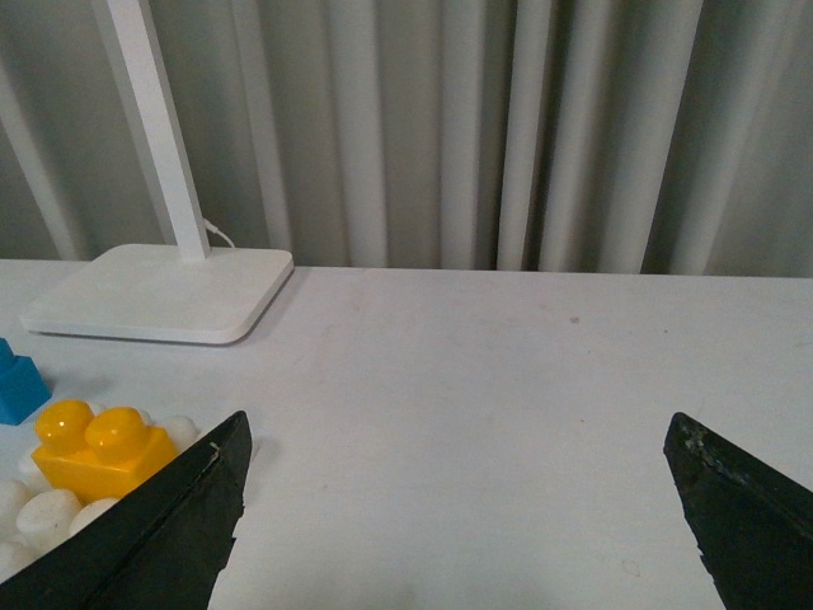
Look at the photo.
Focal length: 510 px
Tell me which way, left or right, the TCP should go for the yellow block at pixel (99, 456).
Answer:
left
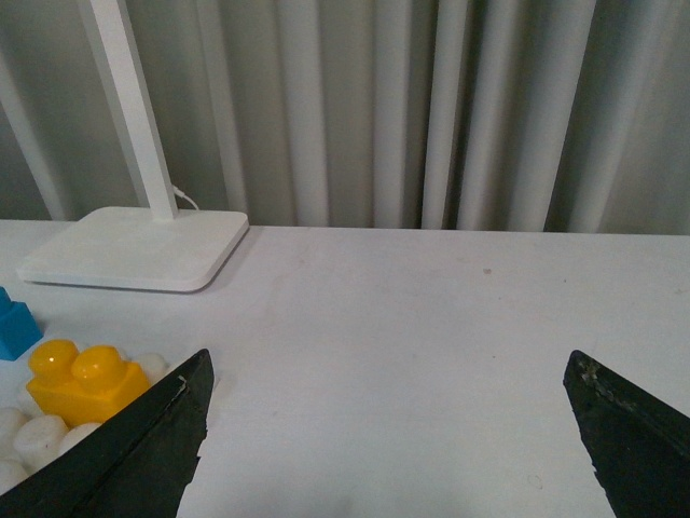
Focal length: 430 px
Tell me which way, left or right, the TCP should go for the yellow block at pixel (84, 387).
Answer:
left
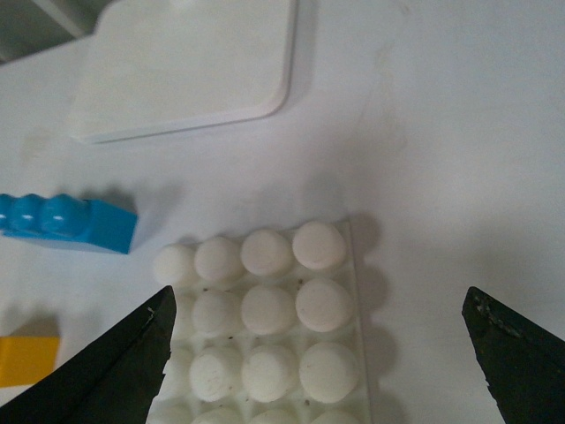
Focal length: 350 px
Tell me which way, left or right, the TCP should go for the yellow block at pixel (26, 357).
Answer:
left
